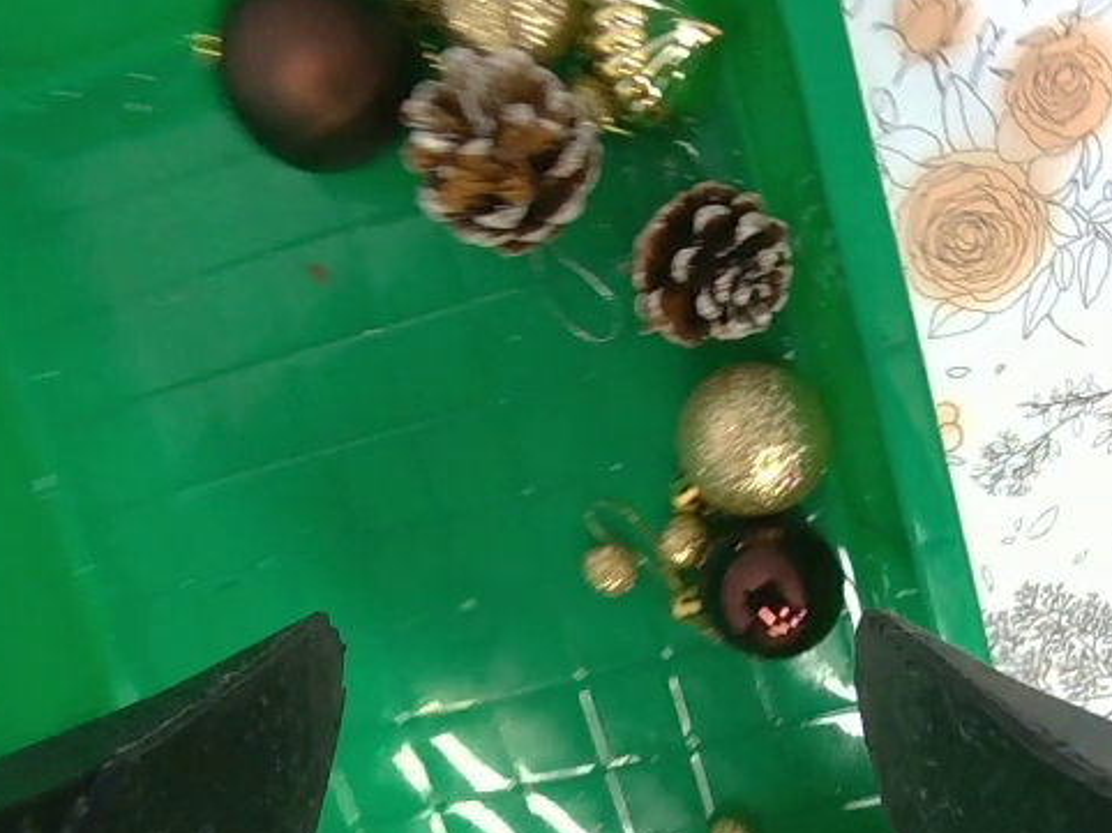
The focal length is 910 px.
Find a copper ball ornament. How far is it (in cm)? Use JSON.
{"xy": [314, 40], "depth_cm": 20.0}
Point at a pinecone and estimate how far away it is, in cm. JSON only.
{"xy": [506, 146], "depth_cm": 20.4}
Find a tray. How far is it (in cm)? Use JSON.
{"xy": [192, 398], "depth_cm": 25.5}
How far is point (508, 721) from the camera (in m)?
0.262
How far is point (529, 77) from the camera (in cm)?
20.4
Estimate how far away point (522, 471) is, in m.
0.251
